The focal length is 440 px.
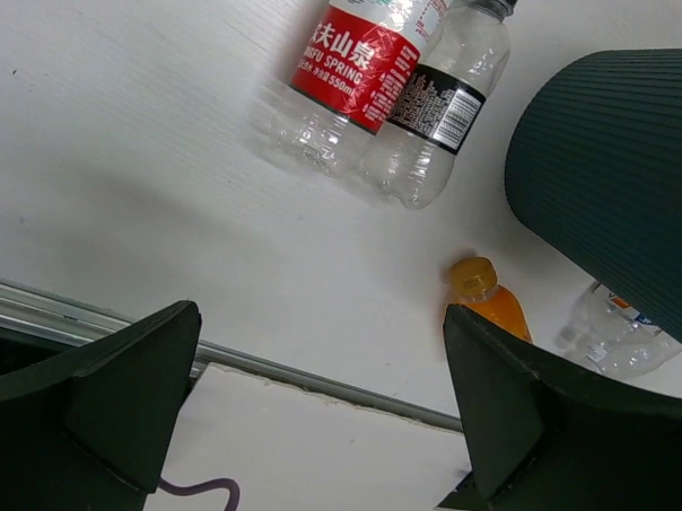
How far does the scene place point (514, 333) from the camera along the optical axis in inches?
15.39

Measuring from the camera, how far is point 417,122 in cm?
28.2

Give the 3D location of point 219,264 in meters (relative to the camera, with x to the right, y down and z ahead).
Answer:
(-0.094, 0.007, 0.342)

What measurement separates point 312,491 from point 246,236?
1.088 ft

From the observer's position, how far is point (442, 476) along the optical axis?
1.872 feet

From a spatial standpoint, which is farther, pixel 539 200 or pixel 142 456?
pixel 539 200

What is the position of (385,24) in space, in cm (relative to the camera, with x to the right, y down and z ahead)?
(2.4, -12.4, 23.9)

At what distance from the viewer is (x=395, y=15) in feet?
0.782

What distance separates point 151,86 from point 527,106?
0.283 meters

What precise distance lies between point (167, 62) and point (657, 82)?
0.301 m

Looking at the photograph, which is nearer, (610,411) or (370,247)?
(610,411)

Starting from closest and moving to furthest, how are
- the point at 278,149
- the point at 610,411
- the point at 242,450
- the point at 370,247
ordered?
the point at 610,411 → the point at 278,149 → the point at 370,247 → the point at 242,450

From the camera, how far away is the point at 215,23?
268 mm

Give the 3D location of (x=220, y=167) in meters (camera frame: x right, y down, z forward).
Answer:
(-0.084, -0.061, 0.309)

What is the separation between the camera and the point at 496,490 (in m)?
0.101

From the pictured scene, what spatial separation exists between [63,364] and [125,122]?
0.231 m

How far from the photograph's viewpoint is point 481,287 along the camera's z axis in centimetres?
38.8

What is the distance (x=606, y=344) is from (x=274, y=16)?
0.460m

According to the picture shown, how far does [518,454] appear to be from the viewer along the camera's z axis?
3.51 inches

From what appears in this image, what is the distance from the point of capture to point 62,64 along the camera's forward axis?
0.254 meters

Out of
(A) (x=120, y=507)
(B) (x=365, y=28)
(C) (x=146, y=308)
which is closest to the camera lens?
(A) (x=120, y=507)

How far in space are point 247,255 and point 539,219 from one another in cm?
23.6

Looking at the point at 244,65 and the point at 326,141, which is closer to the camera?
the point at 326,141
